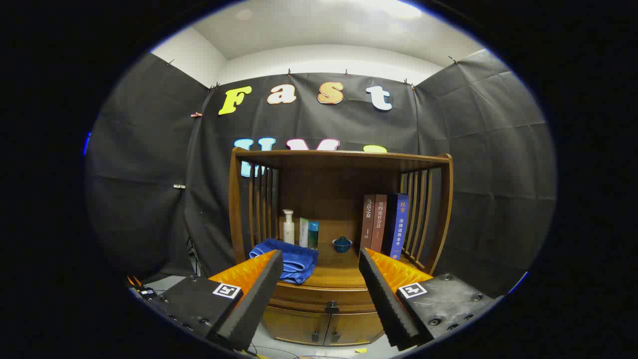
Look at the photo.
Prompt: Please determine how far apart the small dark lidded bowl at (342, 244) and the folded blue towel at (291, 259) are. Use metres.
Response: 0.233 m.

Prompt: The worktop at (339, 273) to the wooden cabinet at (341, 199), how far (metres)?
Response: 0.364 m.

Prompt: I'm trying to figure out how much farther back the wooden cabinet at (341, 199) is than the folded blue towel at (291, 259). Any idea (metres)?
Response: 0.289 m.

